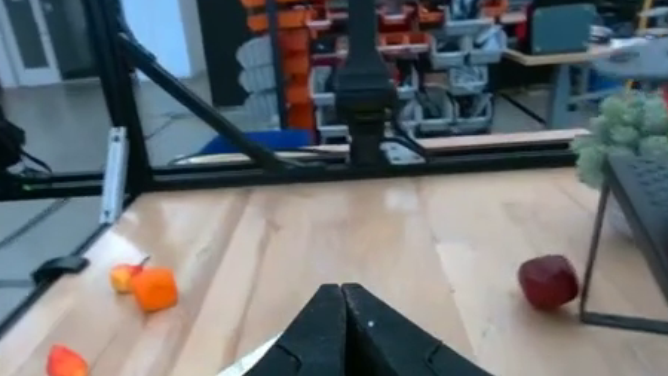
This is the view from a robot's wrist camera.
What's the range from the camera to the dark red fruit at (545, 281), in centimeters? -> 39.9 cm
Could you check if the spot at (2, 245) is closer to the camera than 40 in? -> no
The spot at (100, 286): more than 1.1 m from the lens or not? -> no
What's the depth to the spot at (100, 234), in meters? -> 0.613 m
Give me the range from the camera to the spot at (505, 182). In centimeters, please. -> 69.3 cm
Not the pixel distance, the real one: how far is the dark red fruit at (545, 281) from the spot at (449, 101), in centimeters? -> 209.4 cm
